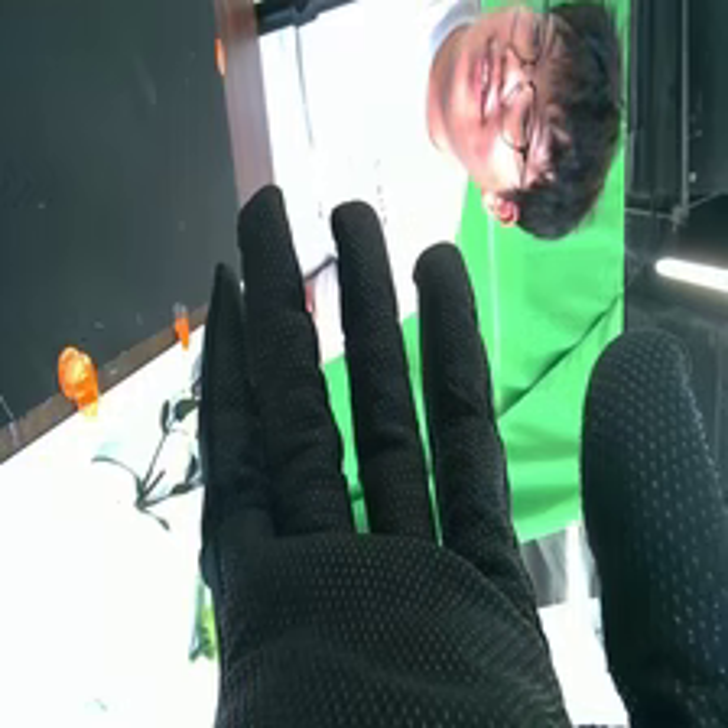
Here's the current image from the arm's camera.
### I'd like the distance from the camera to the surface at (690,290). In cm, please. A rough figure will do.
177 cm.

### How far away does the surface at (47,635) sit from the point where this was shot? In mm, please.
145 mm.

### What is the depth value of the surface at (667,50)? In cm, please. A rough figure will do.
224 cm.

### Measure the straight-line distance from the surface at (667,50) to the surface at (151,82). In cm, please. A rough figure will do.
298 cm.

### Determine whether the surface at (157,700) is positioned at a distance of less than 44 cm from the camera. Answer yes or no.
Yes.

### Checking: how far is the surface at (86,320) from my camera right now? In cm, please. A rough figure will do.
17 cm.

